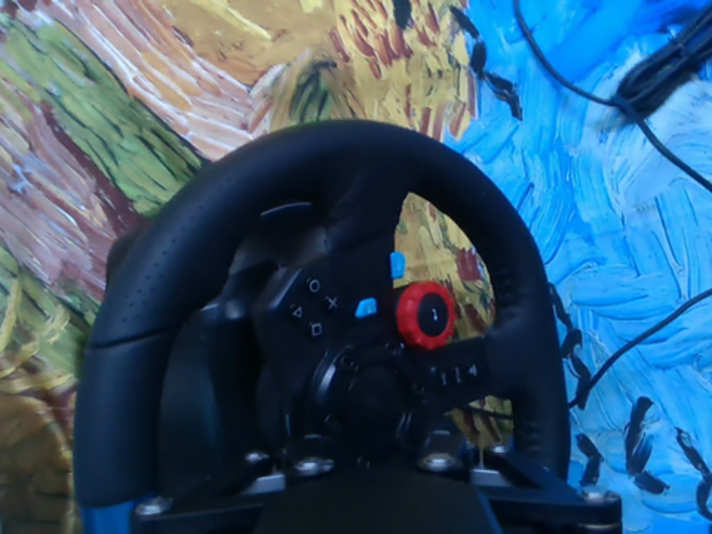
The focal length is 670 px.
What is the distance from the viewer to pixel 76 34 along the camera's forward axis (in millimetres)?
488

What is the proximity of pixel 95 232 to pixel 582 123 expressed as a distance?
0.355 metres

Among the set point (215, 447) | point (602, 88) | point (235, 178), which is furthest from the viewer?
point (602, 88)

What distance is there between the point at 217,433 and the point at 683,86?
364 mm

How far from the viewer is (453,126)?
18.19 inches

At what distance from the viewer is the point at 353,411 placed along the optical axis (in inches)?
12.38

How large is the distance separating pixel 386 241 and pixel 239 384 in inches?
4.19

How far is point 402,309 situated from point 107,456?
15.2 centimetres

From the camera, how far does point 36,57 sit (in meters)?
0.493

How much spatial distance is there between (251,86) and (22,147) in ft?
0.571

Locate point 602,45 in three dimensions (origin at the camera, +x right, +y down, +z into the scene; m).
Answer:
(0.165, -0.148, 0.442)

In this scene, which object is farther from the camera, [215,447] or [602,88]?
[602,88]

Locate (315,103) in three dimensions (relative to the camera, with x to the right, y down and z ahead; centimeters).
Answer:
(-2.9, -11.5, 47.2)

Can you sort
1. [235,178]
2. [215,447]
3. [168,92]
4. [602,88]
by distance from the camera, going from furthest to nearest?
[168,92]
[602,88]
[215,447]
[235,178]

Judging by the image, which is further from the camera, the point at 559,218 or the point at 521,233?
the point at 559,218

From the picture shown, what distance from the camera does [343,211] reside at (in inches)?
12.04

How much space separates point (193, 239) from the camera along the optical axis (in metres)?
0.258

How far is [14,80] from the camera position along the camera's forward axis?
1.629 ft

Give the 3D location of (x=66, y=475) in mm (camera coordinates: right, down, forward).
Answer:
(-207, 149, 494)

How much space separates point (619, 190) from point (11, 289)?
17.18 inches

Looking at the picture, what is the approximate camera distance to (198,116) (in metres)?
0.482

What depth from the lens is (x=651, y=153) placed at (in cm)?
44.4

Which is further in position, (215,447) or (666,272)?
(666,272)
